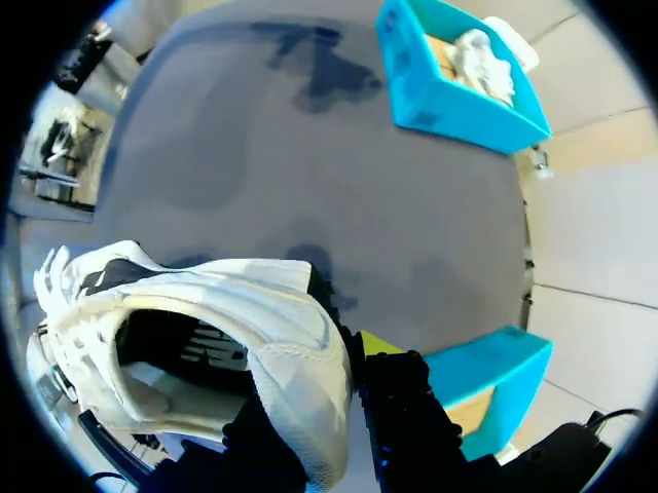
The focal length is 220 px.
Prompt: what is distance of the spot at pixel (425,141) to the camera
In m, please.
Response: Close to 0.324 meters.

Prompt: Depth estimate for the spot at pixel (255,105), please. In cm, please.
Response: Maybe 27.6 centimeters.

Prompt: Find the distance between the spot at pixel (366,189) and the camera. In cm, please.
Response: About 31.1 centimeters.

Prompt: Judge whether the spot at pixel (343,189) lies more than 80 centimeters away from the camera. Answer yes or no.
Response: no

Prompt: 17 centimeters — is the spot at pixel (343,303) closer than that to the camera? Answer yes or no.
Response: no

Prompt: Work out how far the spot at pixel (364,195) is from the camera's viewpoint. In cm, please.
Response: It's about 31.1 centimeters away.

